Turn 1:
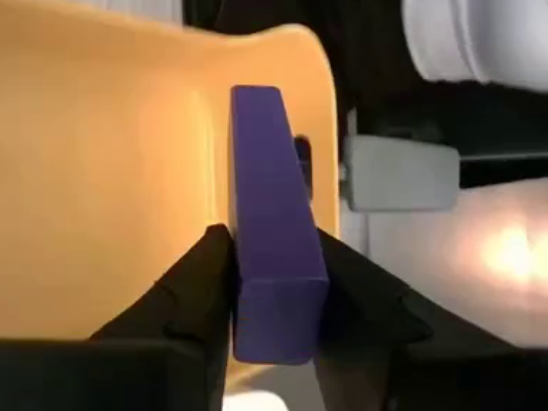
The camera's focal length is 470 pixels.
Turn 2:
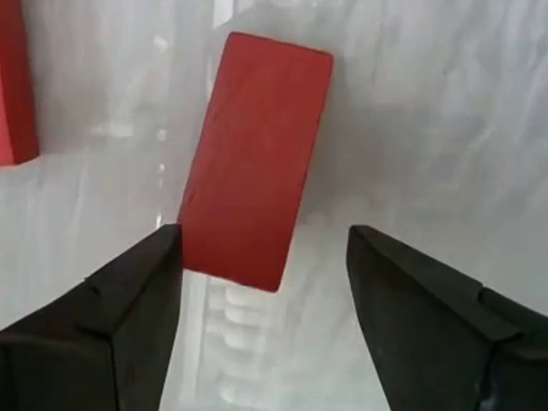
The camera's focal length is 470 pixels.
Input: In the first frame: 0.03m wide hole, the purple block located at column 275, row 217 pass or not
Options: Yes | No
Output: Yes
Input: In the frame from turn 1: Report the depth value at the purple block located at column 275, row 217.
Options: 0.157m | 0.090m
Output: 0.090m
